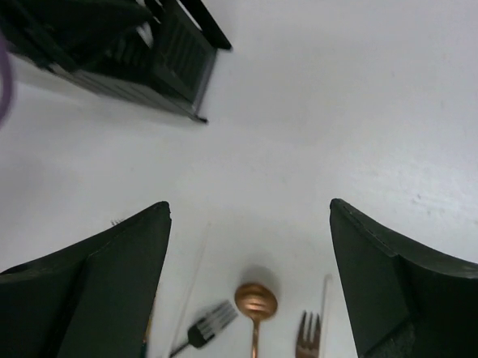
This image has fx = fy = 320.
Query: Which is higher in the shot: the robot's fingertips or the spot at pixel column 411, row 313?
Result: the robot's fingertips
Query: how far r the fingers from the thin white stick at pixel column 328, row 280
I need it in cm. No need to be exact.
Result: 23 cm
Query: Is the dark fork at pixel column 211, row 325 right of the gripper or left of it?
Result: left
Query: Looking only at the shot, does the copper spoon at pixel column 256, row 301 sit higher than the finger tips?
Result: no
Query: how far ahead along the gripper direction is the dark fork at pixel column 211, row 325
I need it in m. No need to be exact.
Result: 0.01 m
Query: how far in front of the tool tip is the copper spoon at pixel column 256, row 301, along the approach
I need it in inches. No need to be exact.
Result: 1 in
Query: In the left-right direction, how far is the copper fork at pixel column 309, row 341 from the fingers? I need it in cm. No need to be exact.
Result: right by 6 cm
